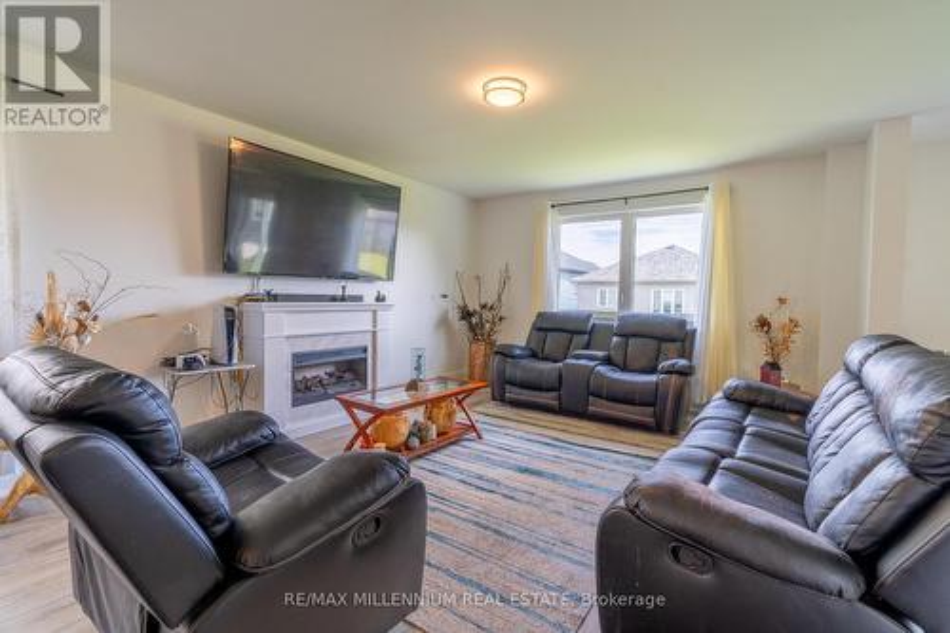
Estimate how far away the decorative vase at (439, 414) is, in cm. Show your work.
Endpoints: (441, 399), (441, 434)
Real size ≈ 25.9 cm
Size in pixels = 434 - 399 = 35 px
Focal length ≈ 450 px
Depth = focal length × real size / size in pixels = 450 × 25.9 / 35 = 333.0 cm
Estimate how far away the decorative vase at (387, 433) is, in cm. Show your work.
Endpoints: (369, 429), (409, 429)
Real size ≈ 25.5 cm
Size in pixels = 409 - 369 = 40 px
Depth = focal length × real size / size in pixels = 450 × 25.5 / 40 = 286.9 cm
